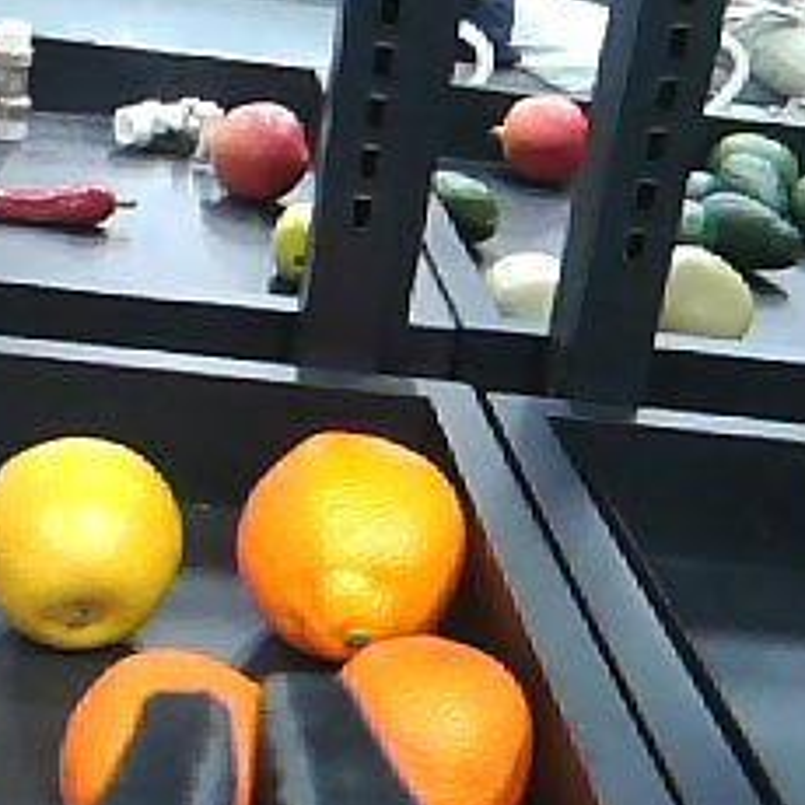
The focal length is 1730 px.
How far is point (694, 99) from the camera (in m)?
0.810
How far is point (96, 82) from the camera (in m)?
1.580
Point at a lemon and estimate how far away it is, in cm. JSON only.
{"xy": [82, 530], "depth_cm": 66.4}
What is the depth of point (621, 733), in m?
0.566
